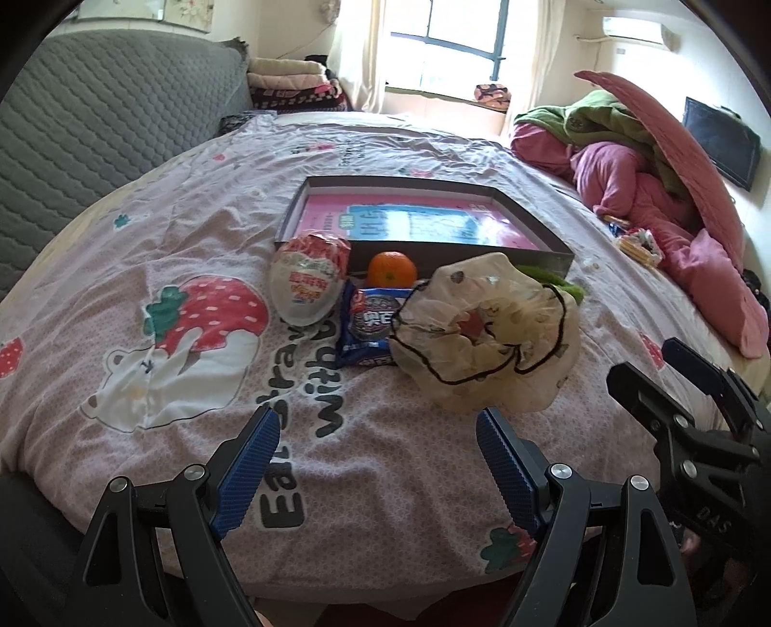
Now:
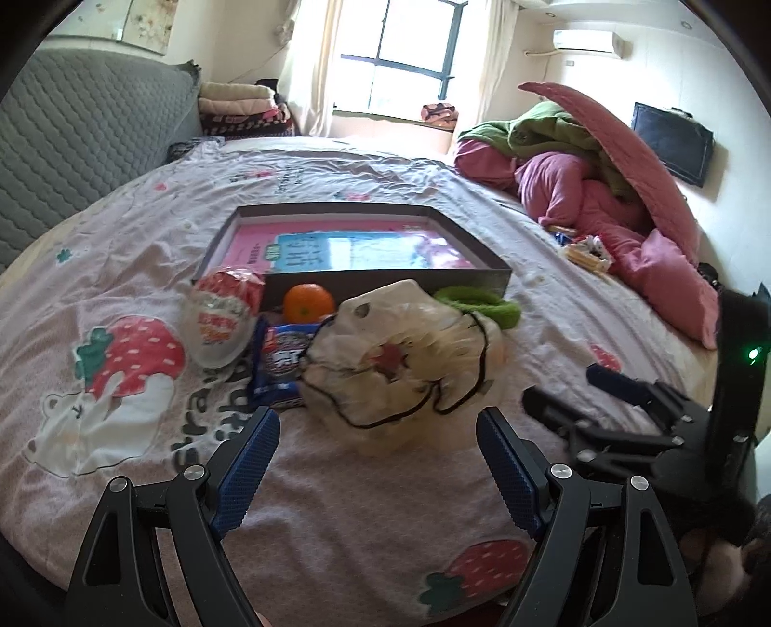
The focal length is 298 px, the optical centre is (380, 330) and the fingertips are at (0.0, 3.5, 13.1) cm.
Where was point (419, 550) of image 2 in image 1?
[489, 503]
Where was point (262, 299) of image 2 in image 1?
[348, 264]
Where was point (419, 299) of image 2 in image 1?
[506, 271]
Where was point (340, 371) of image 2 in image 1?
[432, 331]
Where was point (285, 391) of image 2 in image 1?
[376, 349]
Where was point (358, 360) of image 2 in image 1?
[447, 323]
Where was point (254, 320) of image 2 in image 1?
[342, 282]
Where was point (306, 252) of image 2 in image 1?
[380, 223]
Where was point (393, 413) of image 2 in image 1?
[479, 371]
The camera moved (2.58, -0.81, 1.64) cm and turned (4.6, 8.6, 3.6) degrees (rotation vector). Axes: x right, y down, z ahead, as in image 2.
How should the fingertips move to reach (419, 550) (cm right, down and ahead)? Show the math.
Same point in image 1: (489, 503)
Lens distortion: too large to triangulate
Depth ≈ 11.9 cm
Right of the camera ≈ 1.9 cm
Down from the camera ≈ 11.0 cm
From the fingertips = (right, down, depth) − fingertips = (1.9, 11.0, 11.9) − (0.0, 3.5, 13.1) = (1.9, 7.5, -1.2) cm
If I closed now, would that point be between the fingertips? no
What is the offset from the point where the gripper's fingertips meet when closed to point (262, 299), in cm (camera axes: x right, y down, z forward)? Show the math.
Same point in image 1: (348, 264)
Lens distortion: too large to triangulate
Depth ≈ 22.6 cm
Right of the camera ≈ -9.5 cm
Down from the camera ≈ -2.5 cm
From the fingertips = (right, down, depth) − fingertips = (-9.5, -2.5, 22.6) − (0.0, 3.5, 13.1) = (-9.5, -6.0, 9.5) cm
If I closed now, would that point be between the fingertips? no
